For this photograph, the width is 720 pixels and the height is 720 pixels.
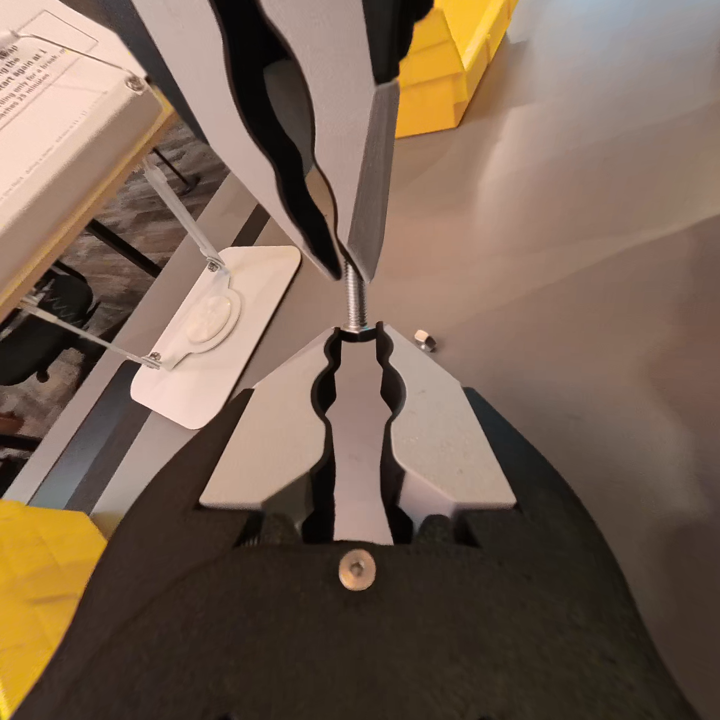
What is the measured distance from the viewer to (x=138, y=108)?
0.215 meters

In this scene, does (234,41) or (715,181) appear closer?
(234,41)

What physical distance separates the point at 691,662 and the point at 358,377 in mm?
211

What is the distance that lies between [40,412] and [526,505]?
275.3 centimetres

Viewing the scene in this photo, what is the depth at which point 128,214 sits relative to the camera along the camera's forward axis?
3020 millimetres

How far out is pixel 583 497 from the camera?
157 millimetres

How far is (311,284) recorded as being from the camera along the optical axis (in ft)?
1.045

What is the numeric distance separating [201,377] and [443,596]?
325 mm

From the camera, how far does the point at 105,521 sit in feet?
0.936

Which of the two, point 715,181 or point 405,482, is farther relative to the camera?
point 715,181

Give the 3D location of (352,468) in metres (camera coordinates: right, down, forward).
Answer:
(-0.005, 0.076, 0.213)

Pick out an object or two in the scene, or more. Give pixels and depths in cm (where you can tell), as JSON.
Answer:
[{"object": "white labelled box", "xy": [58, 117], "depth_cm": 20.6}, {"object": "loose nut", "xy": [425, 340], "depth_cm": 21.7}, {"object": "clear bracket", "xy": [218, 335]}, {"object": "small silver bolt", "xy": [355, 300], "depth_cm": 13.2}, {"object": "grey table", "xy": [545, 311], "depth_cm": 20.7}]

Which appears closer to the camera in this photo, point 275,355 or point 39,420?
point 275,355

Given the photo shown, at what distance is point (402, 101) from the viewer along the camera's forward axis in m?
0.326

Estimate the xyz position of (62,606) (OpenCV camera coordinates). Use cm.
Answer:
(-17.6, 14.5, 17.8)

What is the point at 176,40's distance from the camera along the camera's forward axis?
0.085 m

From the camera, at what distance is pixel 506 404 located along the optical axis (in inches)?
7.53

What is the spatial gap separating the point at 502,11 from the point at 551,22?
8.5cm
